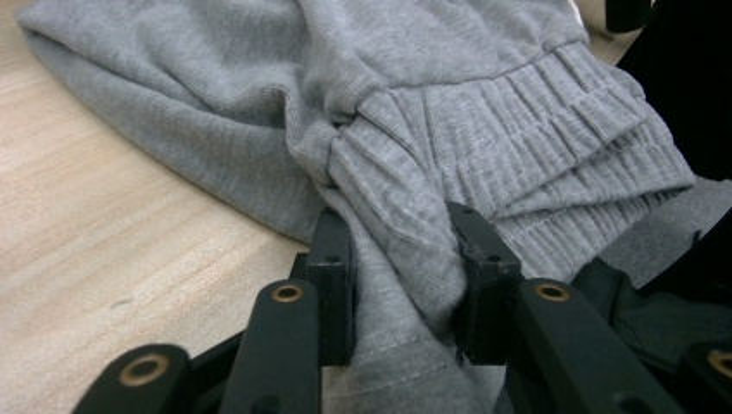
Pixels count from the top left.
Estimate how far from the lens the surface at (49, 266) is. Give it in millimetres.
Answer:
Roughly 94 millimetres.
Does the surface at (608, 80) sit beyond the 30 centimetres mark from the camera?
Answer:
No
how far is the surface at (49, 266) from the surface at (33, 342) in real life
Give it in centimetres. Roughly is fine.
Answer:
Around 2 centimetres, point to point.
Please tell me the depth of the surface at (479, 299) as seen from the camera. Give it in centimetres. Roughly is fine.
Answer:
About 8 centimetres from the camera.
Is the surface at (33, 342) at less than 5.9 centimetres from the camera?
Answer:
No
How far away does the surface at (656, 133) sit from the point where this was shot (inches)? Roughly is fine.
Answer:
It's about 5 inches away.
